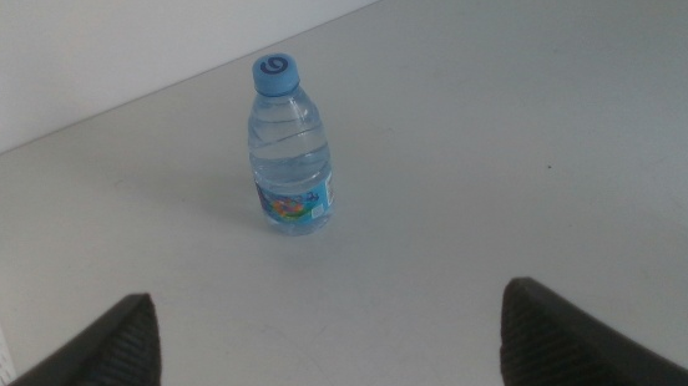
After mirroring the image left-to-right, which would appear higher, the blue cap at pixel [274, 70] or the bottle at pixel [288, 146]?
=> The blue cap.
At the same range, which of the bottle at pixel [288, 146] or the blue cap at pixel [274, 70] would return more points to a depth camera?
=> The bottle.
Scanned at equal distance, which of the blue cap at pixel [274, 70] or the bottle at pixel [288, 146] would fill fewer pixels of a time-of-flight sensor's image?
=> The blue cap.
